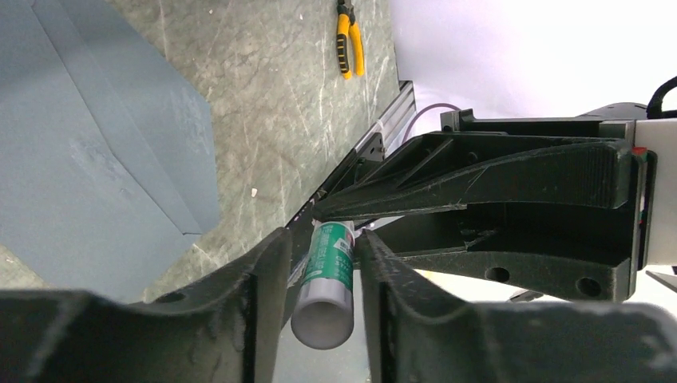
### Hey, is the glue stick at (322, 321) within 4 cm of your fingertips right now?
nope

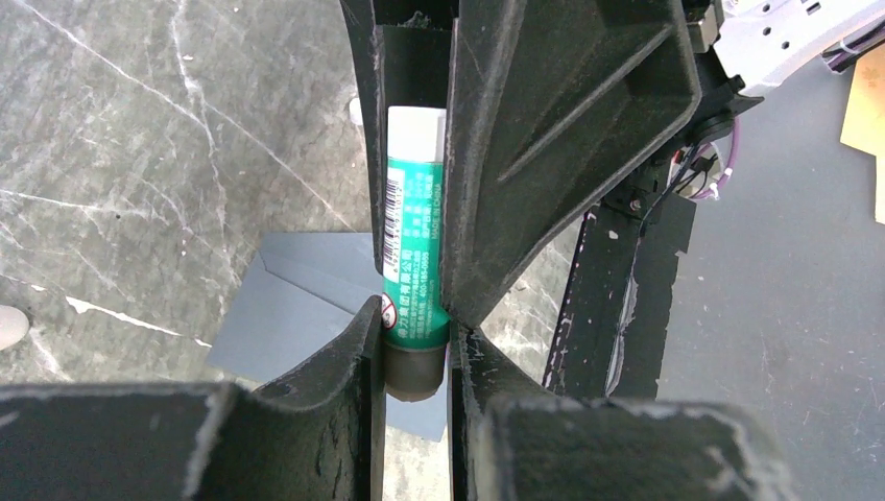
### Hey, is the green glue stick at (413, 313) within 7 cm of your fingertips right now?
yep

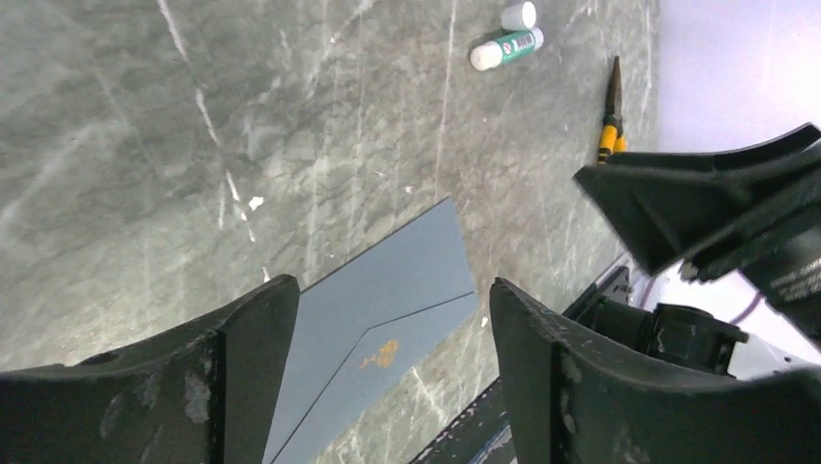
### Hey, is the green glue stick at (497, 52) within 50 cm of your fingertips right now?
yep

